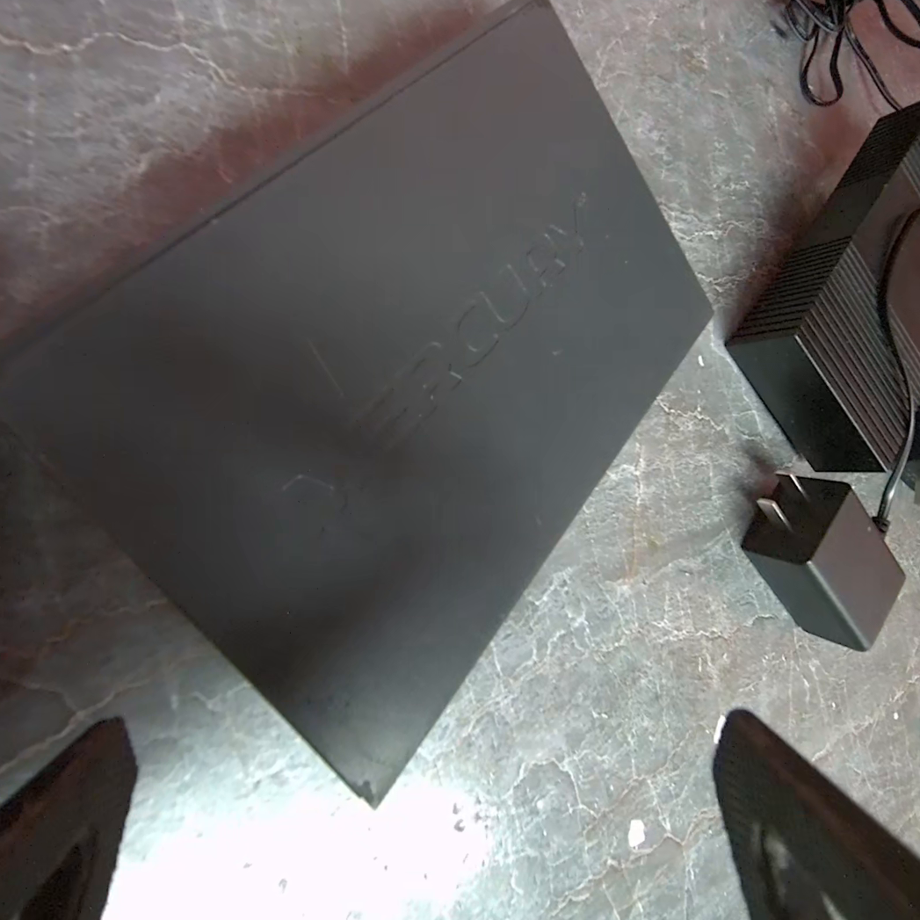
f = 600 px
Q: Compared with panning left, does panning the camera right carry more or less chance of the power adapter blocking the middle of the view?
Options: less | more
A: more
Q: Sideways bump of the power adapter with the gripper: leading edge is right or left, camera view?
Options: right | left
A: right
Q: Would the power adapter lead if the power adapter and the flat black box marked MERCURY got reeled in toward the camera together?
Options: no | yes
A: no
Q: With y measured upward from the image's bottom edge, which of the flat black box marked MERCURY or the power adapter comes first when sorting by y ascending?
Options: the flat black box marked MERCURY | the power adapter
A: the power adapter
